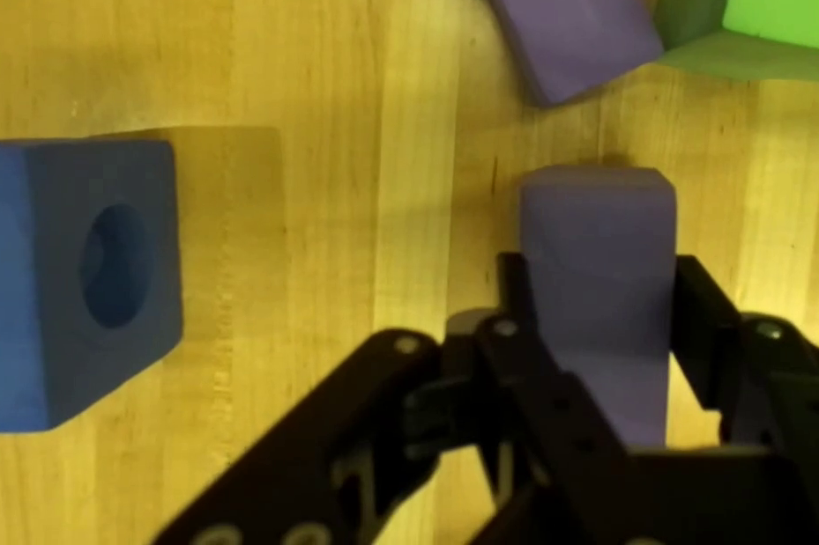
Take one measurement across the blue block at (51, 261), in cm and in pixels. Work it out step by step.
Physical size ≈ 7.5 cm
Edge pixels: (51, 140), (51, 429)
Size in pixels = 429 - 140 = 289 px
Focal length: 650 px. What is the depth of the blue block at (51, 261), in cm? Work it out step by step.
Depth = focal length · physical size / size in pixels = 650 · 7.5 / 289 = 16.9 cm
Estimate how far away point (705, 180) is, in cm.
23.8
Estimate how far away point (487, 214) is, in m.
0.238
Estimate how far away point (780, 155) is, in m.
0.237
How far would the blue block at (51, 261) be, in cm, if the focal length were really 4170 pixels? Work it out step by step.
Depth = focal length · physical size / size in pixels = 4170 · 7.5 / 289 = 108.2 cm
